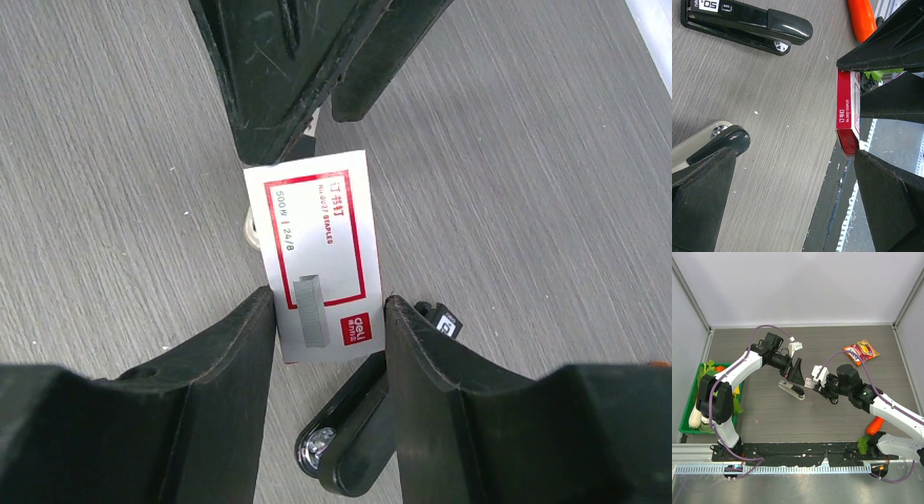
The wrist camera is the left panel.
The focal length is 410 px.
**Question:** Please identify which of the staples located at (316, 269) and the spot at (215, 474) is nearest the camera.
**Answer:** the spot at (215, 474)

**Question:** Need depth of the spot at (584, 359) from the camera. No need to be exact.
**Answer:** 36 cm

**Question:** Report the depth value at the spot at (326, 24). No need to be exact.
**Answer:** 10 cm

